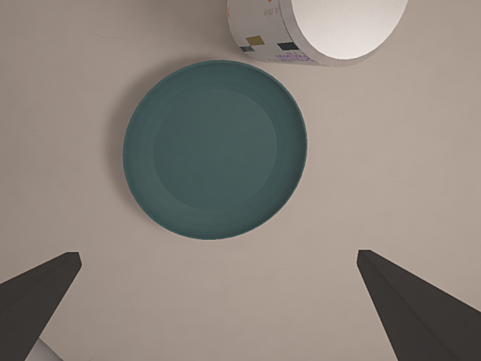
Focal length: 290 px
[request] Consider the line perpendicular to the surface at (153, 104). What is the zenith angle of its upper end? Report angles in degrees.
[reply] 36
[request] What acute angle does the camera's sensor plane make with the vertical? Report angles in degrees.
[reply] 62
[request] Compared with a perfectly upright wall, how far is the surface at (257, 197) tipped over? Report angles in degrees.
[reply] 66
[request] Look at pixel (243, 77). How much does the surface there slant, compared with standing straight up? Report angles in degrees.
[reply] 56
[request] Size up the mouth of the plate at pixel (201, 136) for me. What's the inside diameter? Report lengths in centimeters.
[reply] 16
